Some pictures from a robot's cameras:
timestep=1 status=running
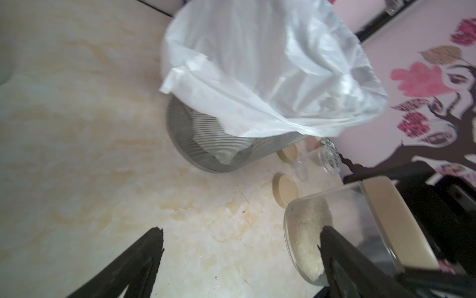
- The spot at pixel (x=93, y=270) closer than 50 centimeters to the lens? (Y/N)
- Y.
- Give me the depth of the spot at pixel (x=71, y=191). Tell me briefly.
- Roughly 21.3 centimeters from the viewpoint.
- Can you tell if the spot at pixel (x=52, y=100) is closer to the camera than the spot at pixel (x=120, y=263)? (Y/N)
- N.
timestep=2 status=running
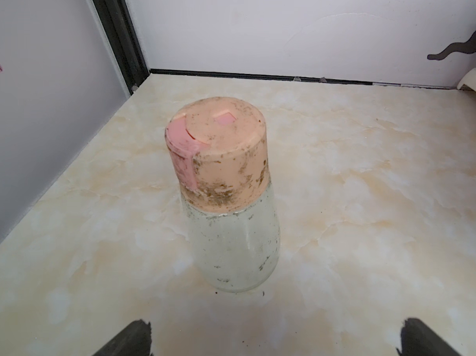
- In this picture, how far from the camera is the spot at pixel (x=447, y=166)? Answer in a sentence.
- It's about 23.8 centimeters away.
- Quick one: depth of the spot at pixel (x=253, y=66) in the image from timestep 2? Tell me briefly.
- 41.4 centimeters from the camera.
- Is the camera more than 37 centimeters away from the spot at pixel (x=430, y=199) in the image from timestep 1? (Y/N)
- N.
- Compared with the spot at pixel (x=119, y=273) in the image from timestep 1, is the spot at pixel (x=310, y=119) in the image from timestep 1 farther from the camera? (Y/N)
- Y.
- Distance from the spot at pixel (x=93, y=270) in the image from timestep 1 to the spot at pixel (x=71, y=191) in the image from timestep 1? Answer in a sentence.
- It comes to 9.5 centimeters.
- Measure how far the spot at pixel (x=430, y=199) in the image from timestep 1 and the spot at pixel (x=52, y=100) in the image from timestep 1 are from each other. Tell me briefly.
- Somewhere around 48.6 centimeters.
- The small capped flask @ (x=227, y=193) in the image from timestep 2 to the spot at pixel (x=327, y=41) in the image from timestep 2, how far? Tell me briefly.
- Roughly 35.0 centimeters in a straight line.
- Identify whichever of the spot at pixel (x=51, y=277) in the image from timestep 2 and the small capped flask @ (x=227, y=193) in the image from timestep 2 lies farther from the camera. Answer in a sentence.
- That would be the spot at pixel (x=51, y=277) in the image from timestep 2.
